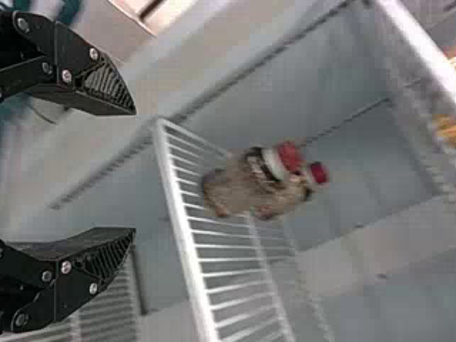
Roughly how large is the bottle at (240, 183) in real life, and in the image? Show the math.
Physical span ≈ 12.8 cm
Opposite edges: (207, 203), (298, 150)
Span in pixels = √((298 − 207)² + (203 − 150)²) = 105 px
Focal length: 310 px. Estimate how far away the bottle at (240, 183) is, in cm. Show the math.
Depth = focal length × physical span ÷ span in pixels = 310 × 12.8 ÷ 105 = 37.8 cm
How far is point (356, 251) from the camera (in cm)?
55.2
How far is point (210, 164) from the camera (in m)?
0.52
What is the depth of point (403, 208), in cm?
54.2
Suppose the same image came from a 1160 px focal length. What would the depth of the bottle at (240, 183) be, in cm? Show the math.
Depth = focal length × physical span ÷ span in pixels = 1160 × 12.8 ÷ 105 = 141.4 cm
